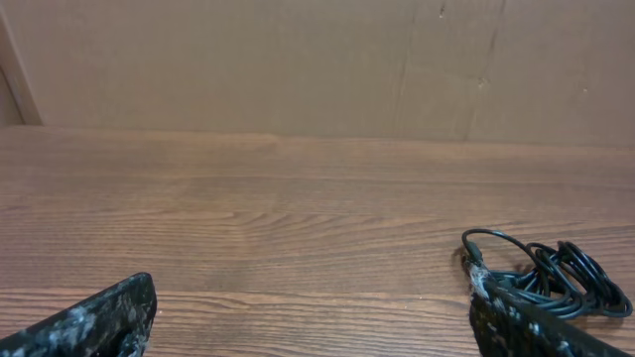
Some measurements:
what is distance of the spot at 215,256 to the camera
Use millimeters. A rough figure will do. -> 336
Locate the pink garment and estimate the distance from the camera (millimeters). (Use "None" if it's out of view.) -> None
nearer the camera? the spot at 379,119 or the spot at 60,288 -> spot at 60,288
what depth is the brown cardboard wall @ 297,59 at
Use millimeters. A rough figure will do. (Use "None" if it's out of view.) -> 554
